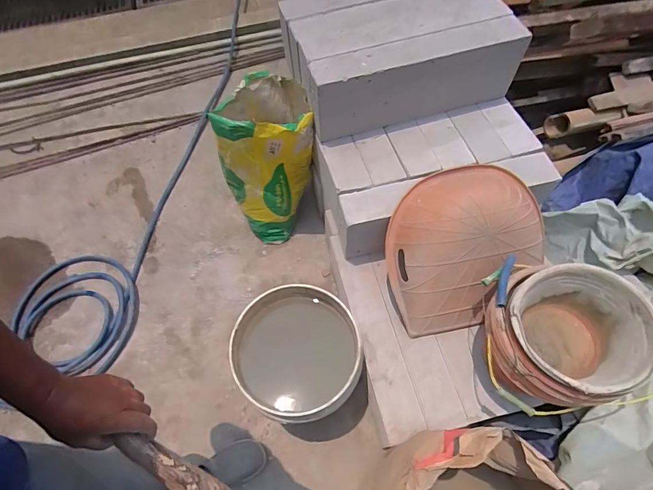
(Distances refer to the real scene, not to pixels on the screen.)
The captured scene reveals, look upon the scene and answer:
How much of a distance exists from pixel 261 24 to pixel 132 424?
213.0 centimetres

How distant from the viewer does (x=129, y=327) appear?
1293 mm

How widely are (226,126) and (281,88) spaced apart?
0.262m

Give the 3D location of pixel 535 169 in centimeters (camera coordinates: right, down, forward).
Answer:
(56.8, -20.5, 104.1)

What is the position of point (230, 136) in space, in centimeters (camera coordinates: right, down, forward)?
(-27.4, -31.1, 107.1)

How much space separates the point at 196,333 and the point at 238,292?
195 mm

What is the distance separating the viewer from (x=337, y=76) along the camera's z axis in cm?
96.2

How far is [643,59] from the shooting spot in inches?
55.70

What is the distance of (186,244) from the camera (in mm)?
1471

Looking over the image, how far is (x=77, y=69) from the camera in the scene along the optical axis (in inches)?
79.78

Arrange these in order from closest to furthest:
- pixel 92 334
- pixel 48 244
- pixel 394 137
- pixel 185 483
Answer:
pixel 185 483
pixel 394 137
pixel 92 334
pixel 48 244

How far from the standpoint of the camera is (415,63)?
3.256 ft

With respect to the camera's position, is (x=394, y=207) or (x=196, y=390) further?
(x=196, y=390)

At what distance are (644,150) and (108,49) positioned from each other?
97.05 inches

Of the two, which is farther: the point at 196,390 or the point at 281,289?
the point at 196,390

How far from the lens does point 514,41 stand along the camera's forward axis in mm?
1044

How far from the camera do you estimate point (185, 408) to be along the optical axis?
45.64 inches

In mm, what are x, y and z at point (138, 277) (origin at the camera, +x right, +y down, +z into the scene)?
(-708, 121, 1400)

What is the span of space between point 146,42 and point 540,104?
2.002m

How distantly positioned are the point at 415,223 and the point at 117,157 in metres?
1.477

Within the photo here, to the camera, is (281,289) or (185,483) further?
(281,289)

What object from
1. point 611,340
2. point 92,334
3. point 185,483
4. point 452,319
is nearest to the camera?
point 185,483

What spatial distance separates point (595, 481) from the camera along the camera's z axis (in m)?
0.959
